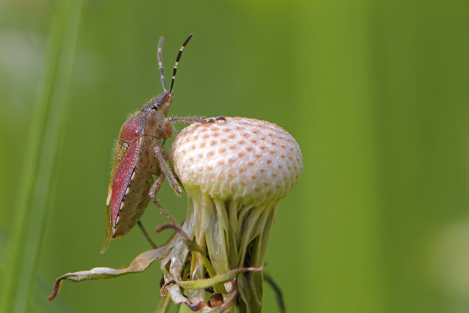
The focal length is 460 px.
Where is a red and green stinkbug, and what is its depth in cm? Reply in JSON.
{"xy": [142, 161], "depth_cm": 3.6}
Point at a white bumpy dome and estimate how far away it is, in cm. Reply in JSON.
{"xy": [238, 159], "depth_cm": 2.8}
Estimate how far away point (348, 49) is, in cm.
4.7
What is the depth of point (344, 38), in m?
0.05
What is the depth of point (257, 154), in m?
0.03
